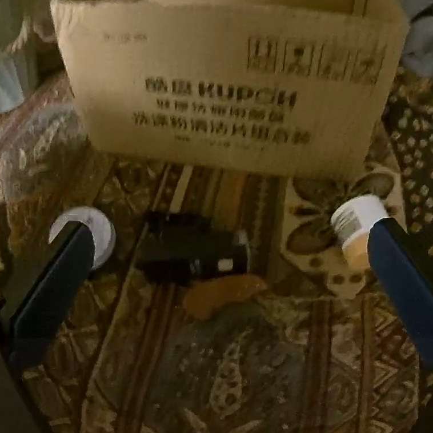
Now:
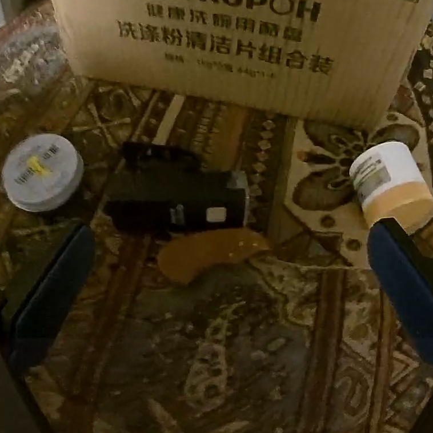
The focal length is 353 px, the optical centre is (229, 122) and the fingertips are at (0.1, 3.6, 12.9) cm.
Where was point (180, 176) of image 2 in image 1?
[195, 237]
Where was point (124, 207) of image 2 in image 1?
[154, 264]
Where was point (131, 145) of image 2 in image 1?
[152, 213]
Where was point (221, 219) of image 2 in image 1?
[229, 268]
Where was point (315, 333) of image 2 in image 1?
[309, 350]
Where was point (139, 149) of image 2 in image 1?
[159, 216]
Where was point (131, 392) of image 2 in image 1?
[168, 405]
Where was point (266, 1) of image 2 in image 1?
[252, 95]
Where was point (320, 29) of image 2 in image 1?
[297, 112]
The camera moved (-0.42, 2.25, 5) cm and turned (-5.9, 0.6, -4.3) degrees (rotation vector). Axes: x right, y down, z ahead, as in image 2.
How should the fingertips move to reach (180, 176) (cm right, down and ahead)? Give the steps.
Same point in image 1: (195, 237)
Lens distortion: too large to triangulate
Depth by eye ≈ 17.3 cm
Right of the camera = (x − centre x) × depth / focal length = (180 − 229) × 17.3 / 353 = -2.4 cm
Down from the camera = (y − centre y) × depth / focal length = (176 − 122) × 17.3 / 353 = 2.6 cm
Offset = (right, down, depth) − fingertips = (-2.4, 2.6, 17.3) − (0.1, 3.6, 12.9) = (-2.5, -1.0, 4.4) cm
Would the fingertips close on that exact spot? no
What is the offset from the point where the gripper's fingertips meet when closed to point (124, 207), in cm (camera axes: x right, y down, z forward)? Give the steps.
Same point in image 1: (154, 264)
Lens distortion: too large to triangulate
Depth by eye ≈ 16.3 cm
Right of the camera ≈ -5.1 cm
Down from the camera ≈ 4.1 cm
Offset = (right, down, depth) − fingertips = (-5.1, 4.1, 16.3) − (0.1, 3.6, 12.9) = (-5.2, 0.5, 3.4) cm
Would the fingertips close on that exact spot? no
